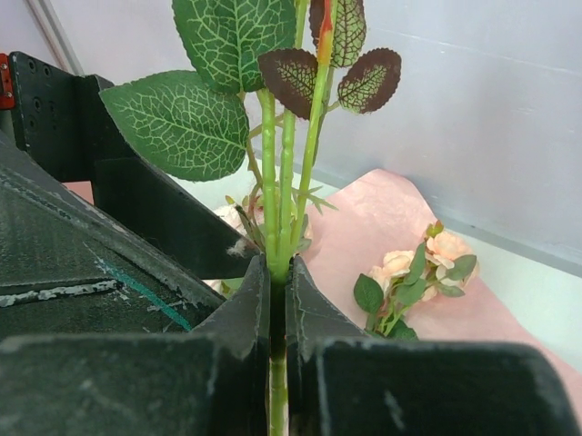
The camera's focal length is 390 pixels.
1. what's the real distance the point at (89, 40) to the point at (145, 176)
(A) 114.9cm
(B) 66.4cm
B
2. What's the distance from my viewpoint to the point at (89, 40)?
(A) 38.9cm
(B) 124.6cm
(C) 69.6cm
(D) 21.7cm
C
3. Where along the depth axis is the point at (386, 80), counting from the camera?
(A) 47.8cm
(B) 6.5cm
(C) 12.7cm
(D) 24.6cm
C
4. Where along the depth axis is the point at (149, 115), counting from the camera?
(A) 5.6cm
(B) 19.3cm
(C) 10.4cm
C
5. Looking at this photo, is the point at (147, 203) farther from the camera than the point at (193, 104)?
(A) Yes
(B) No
A
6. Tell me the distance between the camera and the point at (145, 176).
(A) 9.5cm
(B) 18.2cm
B
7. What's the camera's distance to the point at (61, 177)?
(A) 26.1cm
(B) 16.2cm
B
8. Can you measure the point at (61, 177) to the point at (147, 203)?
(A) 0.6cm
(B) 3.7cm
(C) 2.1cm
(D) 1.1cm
B
